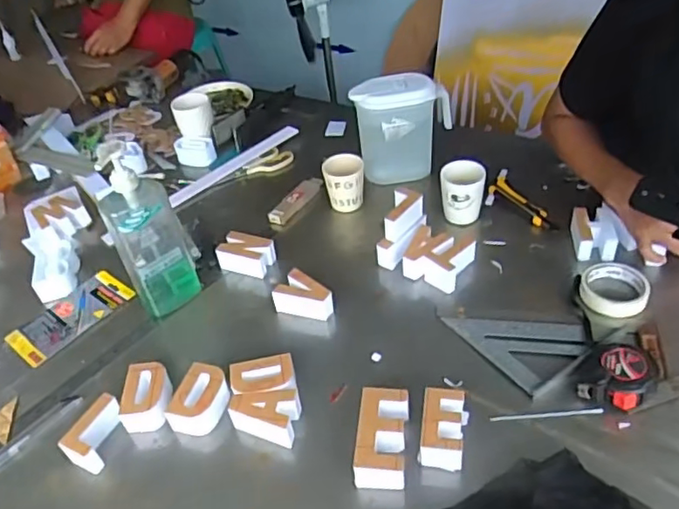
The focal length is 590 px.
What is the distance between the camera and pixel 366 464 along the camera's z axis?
667 millimetres

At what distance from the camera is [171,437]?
77.9 centimetres

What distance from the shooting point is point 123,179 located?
2.654 feet

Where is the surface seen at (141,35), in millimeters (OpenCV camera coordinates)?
(-605, -671, 1799)

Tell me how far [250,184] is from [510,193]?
0.51m

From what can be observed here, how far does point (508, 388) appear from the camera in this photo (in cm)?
76.6

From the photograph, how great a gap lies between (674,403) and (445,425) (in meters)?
0.29

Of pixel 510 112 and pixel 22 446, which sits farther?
pixel 510 112

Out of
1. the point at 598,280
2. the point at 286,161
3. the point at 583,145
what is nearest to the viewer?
the point at 598,280

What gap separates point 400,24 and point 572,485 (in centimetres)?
180.3

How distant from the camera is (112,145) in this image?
2.547ft

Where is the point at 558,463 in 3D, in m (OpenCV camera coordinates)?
(0.248, 0.236, 0.663)

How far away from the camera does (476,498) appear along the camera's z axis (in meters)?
0.64

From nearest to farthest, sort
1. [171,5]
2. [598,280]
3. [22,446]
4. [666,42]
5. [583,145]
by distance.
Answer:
[666,42] → [22,446] → [598,280] → [583,145] → [171,5]

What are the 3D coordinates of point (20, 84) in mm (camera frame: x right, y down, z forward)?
(-923, -494, 1702)

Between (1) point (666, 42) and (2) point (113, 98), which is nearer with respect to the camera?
(1) point (666, 42)

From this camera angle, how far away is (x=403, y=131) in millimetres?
1059

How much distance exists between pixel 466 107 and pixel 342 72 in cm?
63.8

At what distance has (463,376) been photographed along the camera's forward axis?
786 millimetres

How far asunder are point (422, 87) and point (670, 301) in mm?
527

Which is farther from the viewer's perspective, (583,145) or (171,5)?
(171,5)

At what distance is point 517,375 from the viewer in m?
0.77

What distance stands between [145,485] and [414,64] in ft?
5.59
